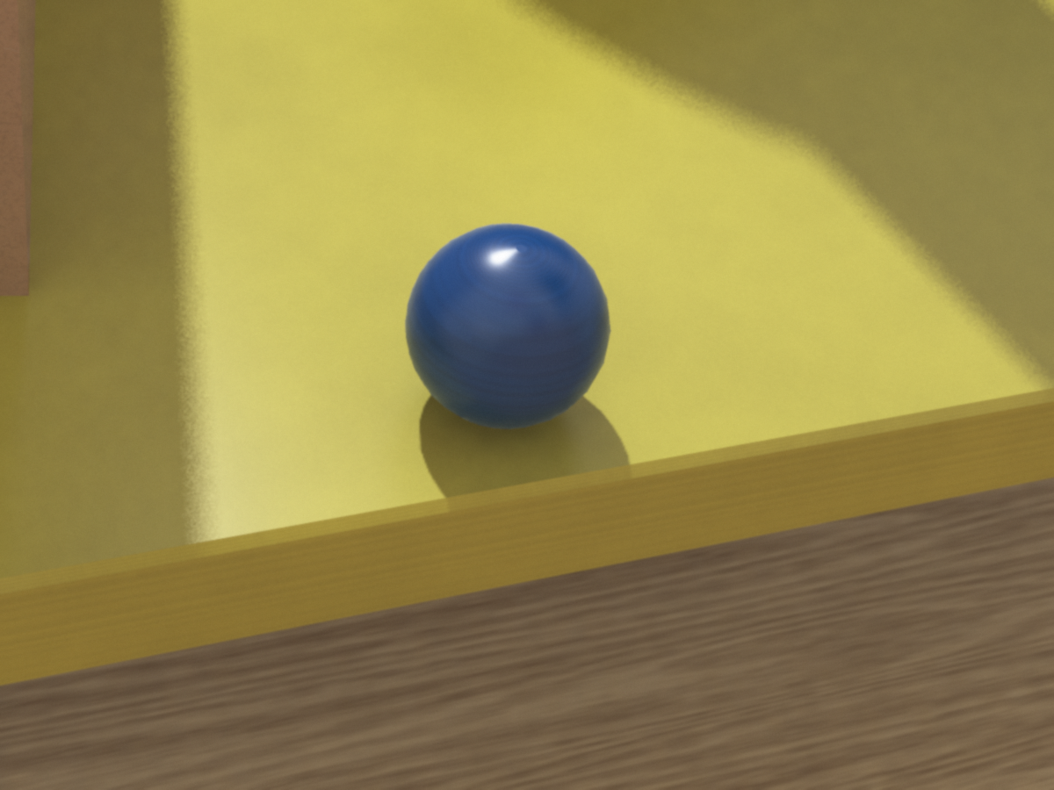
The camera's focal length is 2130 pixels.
Prompt: Of the two, the ball at x=508, y=326 and pixel x=603, y=282, which is closest to the camera? Use a full sentence.
Response: Comparing the ball at x=508, y=326 and pixel x=603, y=282, the smaller distance from the camera belongs to the ball at x=508, y=326.

Prompt: Of the two, pixel x=89, y=713 and pixel x=570, y=415, which is closest to the camera? Use a full sentence.
Response: Comparing pixel x=89, y=713 and pixel x=570, y=415, the smaller distance from the camera belongs to pixel x=570, y=415.

Prompt: Of the two, pixel x=714, y=592 and pixel x=511, y=397, which is closest to the camera? Use a full sentence.
Response: Comparing pixel x=714, y=592 and pixel x=511, y=397, the smaller distance from the camera belongs to pixel x=511, y=397.

Prompt: camera to pixel x=500, y=255 distance pls
Tell me briefly.
Response: The depth at pixel x=500, y=255 is 39.9cm.

Prompt: Can you measure the ball at x=508, y=326 to pixel x=22, y=281? Use a full sentence.
Response: The direct distance between the ball at x=508, y=326 and pixel x=22, y=281 works out to 10.4cm.

Prompt: Estimate how far from the lens pixel x=22, y=281 is. Tell me briefly.
Response: Pixel x=22, y=281 sits 42.8cm from the camera.

